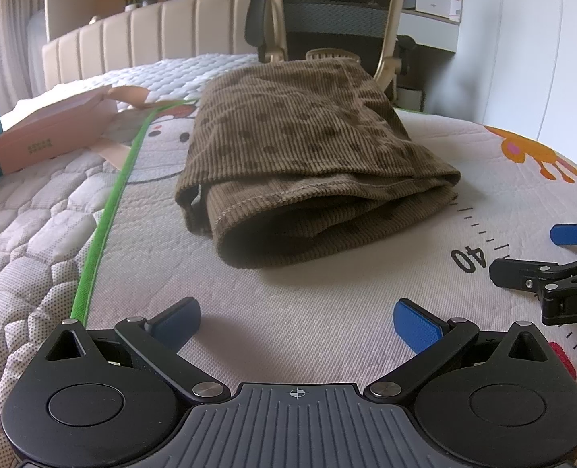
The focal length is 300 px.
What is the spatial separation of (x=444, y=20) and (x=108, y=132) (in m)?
1.48

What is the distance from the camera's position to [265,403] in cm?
5.8

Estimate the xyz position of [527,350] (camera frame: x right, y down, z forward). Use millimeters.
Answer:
(74, 37, 67)

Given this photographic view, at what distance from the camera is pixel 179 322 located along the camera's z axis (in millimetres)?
119

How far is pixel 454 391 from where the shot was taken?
0.06 metres

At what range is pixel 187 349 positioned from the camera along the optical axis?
146mm

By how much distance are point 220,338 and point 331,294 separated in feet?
0.22

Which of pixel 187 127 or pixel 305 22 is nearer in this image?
pixel 187 127

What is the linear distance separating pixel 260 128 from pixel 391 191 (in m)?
0.10

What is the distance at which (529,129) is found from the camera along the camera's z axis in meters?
0.73

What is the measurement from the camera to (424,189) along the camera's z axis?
0.22m

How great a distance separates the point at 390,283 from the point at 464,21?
1.55m

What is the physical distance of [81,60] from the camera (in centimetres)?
128.4

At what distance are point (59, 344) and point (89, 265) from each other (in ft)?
0.44

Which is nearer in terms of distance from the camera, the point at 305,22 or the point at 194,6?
the point at 305,22

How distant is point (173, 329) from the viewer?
0.11 metres

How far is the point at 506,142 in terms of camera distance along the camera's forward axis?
0.34 meters

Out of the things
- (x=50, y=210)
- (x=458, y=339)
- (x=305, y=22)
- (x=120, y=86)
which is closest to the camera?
(x=458, y=339)

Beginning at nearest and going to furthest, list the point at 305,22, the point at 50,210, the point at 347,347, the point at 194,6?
the point at 347,347 → the point at 50,210 → the point at 305,22 → the point at 194,6

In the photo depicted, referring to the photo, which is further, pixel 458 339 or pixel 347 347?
pixel 347 347

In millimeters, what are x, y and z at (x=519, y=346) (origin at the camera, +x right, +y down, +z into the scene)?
(72, 36, 70)

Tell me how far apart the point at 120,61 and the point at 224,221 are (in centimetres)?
173.1

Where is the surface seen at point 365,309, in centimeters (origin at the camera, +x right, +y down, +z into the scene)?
(4.3, 4.3, 16.3)
